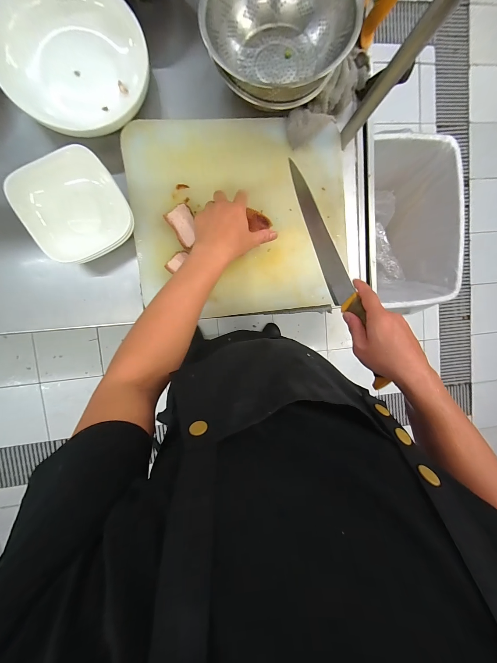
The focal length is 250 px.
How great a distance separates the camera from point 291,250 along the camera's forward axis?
48.4cm

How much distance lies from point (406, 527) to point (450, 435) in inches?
7.52

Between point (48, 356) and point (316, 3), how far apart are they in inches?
59.51

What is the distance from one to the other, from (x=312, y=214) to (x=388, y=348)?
23.2 cm

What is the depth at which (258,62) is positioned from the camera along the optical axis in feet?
1.437

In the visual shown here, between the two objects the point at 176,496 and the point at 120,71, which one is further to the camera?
the point at 120,71

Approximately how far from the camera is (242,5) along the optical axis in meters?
0.402

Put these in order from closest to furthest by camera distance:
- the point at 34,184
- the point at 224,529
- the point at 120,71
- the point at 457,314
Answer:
the point at 224,529 → the point at 34,184 → the point at 120,71 → the point at 457,314

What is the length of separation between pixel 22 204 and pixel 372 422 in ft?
1.792

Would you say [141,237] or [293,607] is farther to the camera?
[141,237]

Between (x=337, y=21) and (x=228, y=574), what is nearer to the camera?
(x=228, y=574)

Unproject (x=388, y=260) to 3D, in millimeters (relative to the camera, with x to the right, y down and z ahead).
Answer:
(467, -236, 846)

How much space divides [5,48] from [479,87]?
2150 mm

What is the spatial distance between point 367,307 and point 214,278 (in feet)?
0.692

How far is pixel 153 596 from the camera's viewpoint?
13.0cm

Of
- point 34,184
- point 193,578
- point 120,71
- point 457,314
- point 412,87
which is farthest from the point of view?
point 457,314

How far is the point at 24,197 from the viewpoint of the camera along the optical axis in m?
0.379

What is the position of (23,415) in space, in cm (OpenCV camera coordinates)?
(-108.3, 40.6, 122.2)

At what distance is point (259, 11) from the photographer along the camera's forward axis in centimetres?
41.1

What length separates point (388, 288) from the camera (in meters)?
0.832

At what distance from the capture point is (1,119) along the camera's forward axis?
1.432 ft

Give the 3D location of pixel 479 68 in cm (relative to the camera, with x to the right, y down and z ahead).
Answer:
(122.5, -139.4, 134.8)

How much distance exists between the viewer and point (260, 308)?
492 mm
